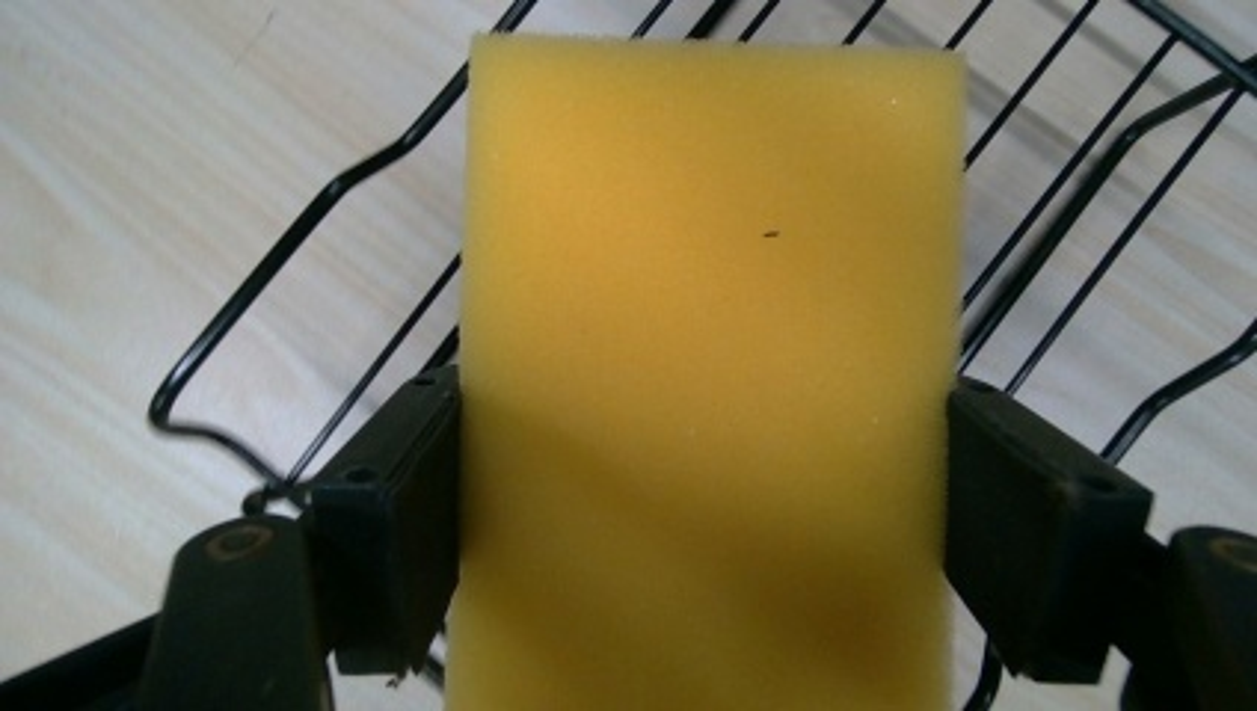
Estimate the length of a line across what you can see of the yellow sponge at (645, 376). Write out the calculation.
Real size ≈ 5.9 cm
Edge pixels: (462, 372), (948, 385)
Apparent size = √((948 − 462)² + (385 − 372)²) = 486 px
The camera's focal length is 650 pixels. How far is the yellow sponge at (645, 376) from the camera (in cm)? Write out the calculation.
Depth = focal length × real size / apparent size = 650 × 5.9 / 486 = 7.9 cm
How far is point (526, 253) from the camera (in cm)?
7.6
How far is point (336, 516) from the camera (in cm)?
6.1
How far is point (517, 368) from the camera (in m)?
0.078
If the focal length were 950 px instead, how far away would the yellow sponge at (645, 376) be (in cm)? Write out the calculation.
Depth = focal length × real size / apparent size = 950 × 5.9 / 486 = 11.5 cm
